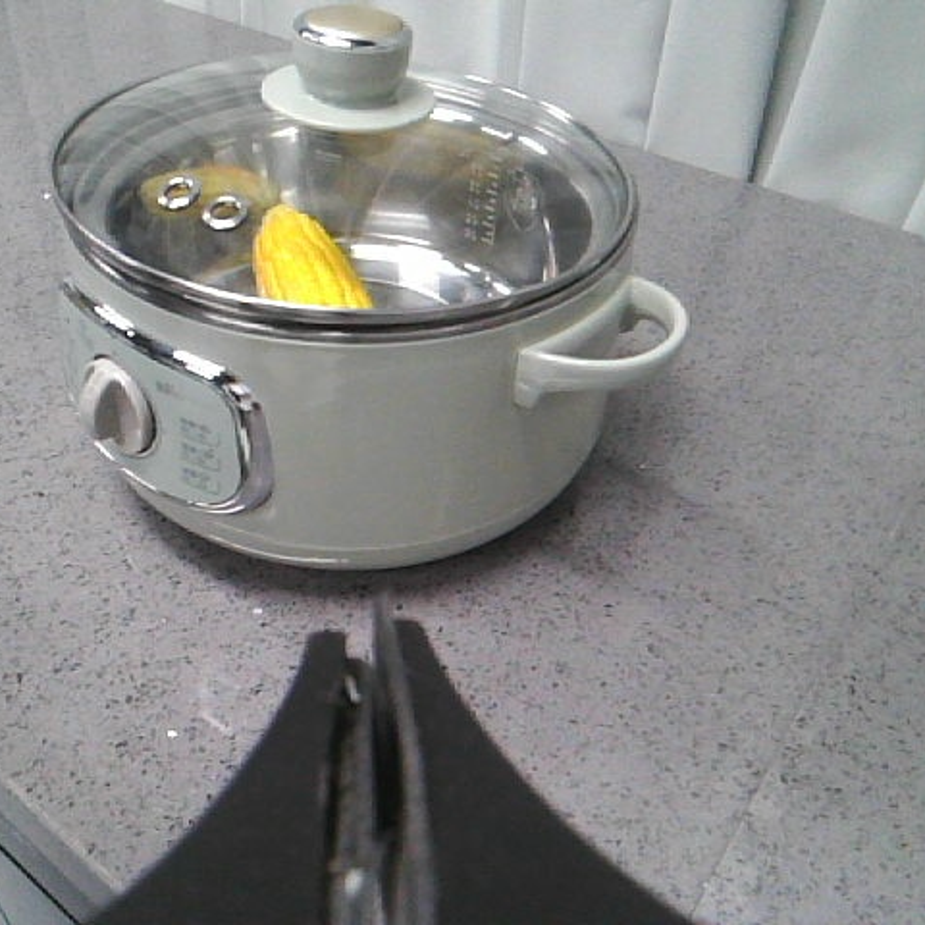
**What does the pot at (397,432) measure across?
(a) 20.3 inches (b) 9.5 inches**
(b) 9.5 inches

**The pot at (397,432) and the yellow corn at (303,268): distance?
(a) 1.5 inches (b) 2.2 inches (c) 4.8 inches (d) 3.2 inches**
(c) 4.8 inches

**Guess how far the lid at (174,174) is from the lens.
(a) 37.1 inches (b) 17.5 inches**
(b) 17.5 inches

